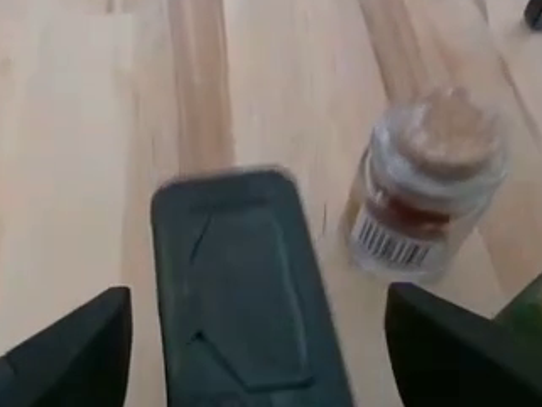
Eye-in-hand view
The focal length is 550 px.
the spot at (368, 345) camera range:
0.184 m
the spot at (321, 211) distance from viewpoint:
0.213 m
the spot at (137, 12) camera range:
0.277 m
camera range to the spot at (281, 39):
0.269 m
Euclidean distance the spot at (368, 345) to the spot at (336, 137):
0.090 m
the spot at (336, 137) range from camera:
0.235 m
the spot at (146, 63) depth (from camera):
0.256 m
